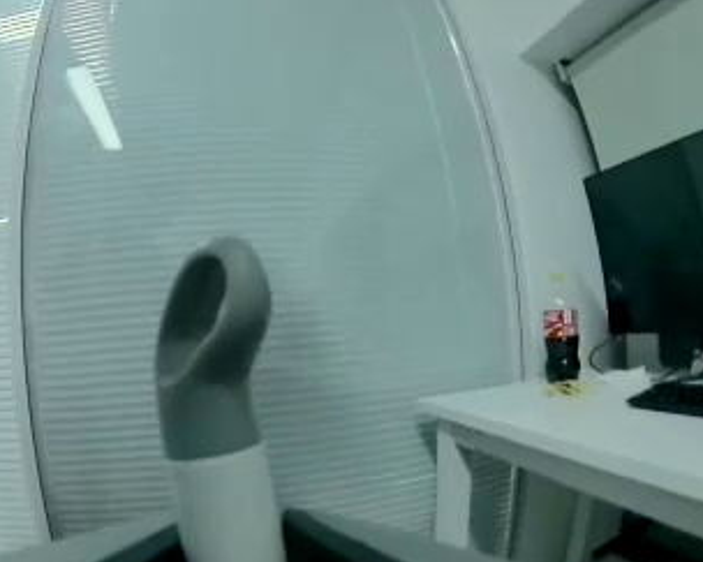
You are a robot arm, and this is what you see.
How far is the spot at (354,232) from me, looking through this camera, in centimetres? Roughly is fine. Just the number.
79

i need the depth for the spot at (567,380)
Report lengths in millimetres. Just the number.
745

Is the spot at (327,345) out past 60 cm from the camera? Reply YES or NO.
YES

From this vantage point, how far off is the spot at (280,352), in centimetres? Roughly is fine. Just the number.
68

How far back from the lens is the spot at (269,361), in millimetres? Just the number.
671

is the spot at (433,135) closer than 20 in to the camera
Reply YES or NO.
NO

